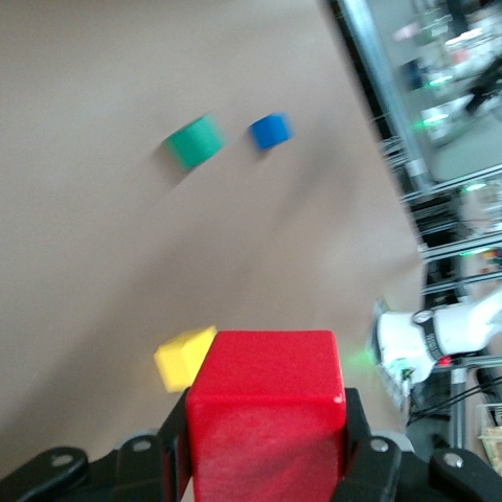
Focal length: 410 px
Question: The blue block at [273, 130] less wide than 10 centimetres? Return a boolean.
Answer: True

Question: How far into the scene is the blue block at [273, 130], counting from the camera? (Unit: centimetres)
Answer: About 70.4 centimetres

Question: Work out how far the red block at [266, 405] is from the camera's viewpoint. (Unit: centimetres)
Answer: About 12.2 centimetres

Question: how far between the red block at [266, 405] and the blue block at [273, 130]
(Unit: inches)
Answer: About 25.2 inches

